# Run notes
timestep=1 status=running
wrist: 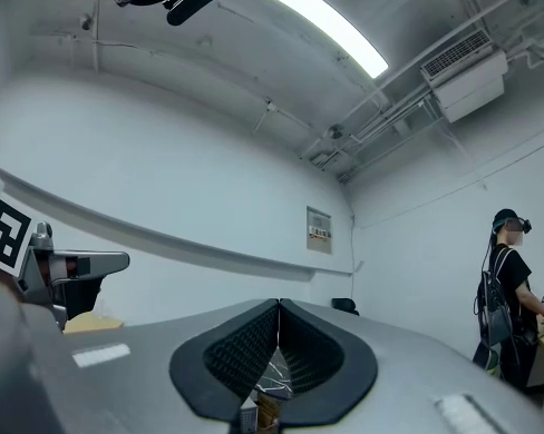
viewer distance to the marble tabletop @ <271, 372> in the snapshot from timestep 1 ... 2.4 ft
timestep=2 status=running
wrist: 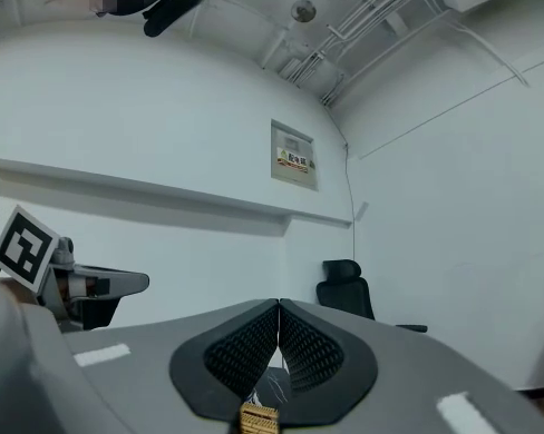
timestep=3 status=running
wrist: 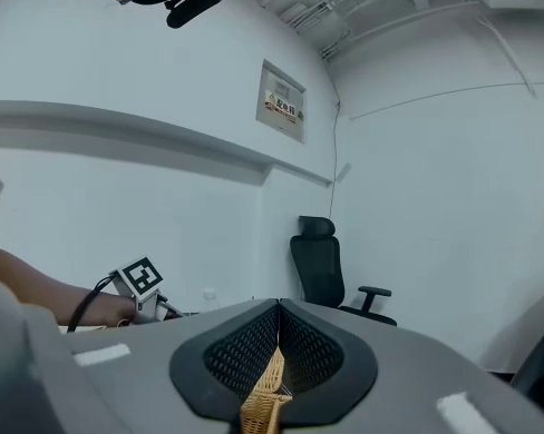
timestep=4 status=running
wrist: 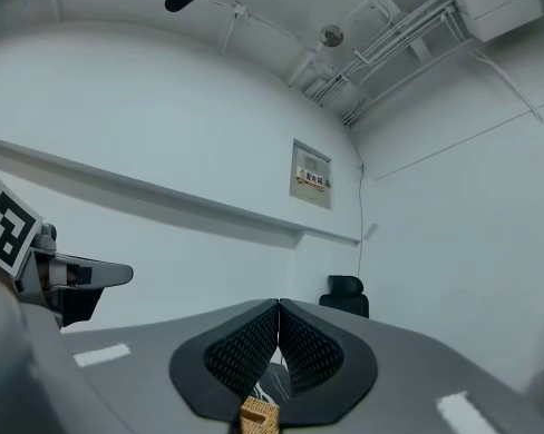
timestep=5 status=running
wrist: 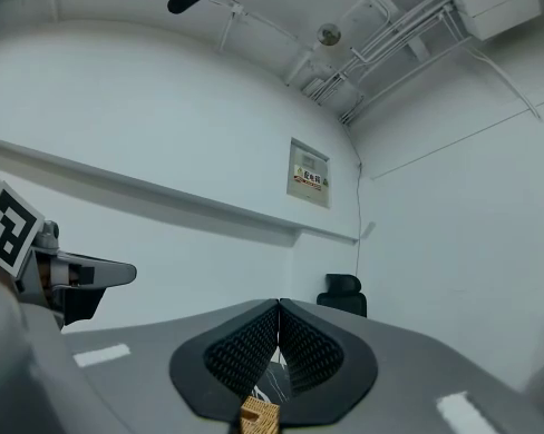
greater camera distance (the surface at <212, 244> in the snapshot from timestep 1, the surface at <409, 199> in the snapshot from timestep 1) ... The surface at <409, 199> in the snapshot from timestep 1
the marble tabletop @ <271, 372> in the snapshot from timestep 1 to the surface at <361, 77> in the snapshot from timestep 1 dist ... 8.4 ft
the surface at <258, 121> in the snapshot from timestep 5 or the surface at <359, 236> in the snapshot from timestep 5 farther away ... The surface at <359, 236> in the snapshot from timestep 5
